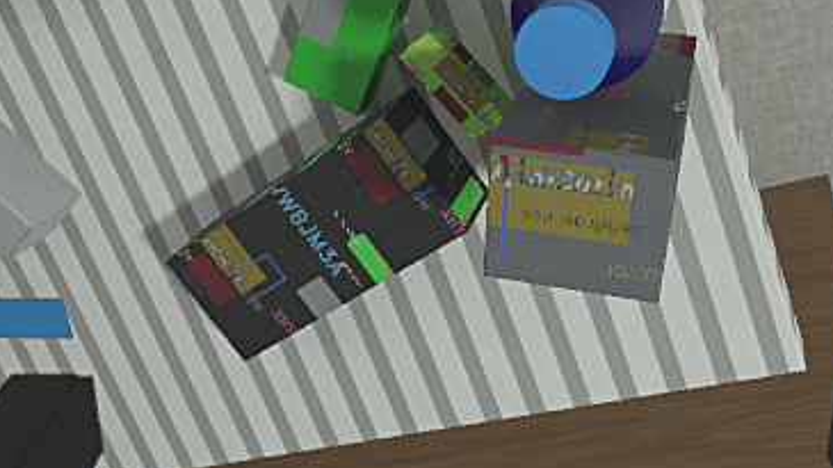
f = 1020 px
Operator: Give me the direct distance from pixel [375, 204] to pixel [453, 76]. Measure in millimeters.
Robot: 70 mm
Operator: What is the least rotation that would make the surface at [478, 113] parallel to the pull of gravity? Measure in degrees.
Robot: 89 degrees
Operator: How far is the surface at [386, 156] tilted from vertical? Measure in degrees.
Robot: 90 degrees
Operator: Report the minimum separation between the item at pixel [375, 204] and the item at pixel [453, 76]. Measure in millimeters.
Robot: 15 mm
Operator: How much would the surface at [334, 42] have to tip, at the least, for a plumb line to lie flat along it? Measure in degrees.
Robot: 90 degrees
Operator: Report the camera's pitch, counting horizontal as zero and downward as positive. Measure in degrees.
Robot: 59 degrees
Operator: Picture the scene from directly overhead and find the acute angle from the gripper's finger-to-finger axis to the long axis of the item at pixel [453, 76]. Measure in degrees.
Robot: 46 degrees
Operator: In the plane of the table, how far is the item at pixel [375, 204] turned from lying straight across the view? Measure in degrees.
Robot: 38 degrees
